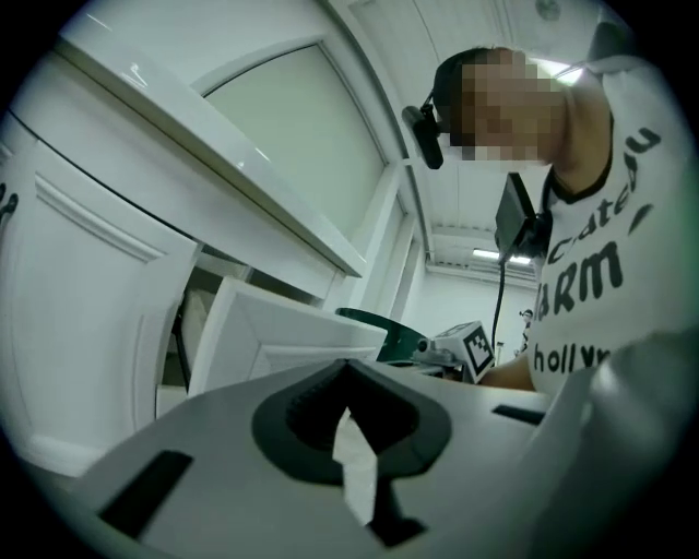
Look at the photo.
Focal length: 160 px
### Which of the spot at x=285, y=135 and the spot at x=409, y=180 is at the front, depth-wise?
the spot at x=285, y=135

### Which of the spot at x=376, y=287 and the spot at x=365, y=201 is at the front, depth-wise?
the spot at x=365, y=201

### Which of the spot at x=406, y=296 and the spot at x=398, y=222 is at the front, depth-wise?
the spot at x=398, y=222

